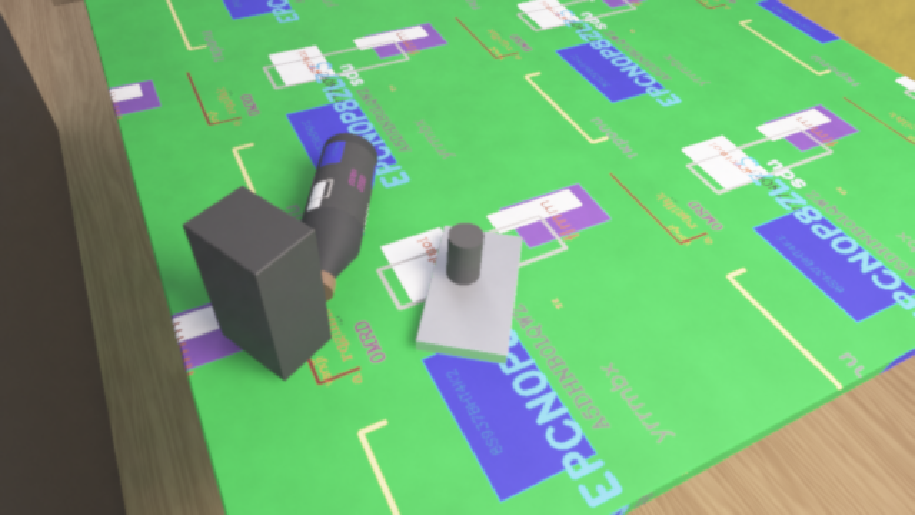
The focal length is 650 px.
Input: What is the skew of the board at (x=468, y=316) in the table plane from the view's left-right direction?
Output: Roughly 81 deg.
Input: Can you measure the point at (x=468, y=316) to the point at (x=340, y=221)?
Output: Roughly 5.7 inches.
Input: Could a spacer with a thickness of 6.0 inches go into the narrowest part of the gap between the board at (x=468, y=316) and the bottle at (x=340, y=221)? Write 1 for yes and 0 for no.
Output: 0
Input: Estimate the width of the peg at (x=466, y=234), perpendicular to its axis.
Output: Roughly 1.3 inches.
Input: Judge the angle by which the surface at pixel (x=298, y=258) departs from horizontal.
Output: Roughly 90 deg.
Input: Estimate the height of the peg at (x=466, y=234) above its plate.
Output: Roughly 2.0 inches.
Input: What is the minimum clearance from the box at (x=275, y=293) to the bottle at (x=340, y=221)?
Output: Roughly 0.2 inches.
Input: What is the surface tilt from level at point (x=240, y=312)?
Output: Roughly 90 deg.
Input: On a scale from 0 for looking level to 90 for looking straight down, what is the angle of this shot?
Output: Roughly 47 deg.
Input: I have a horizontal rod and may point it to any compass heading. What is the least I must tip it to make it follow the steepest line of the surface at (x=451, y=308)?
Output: Roughly 0 deg.
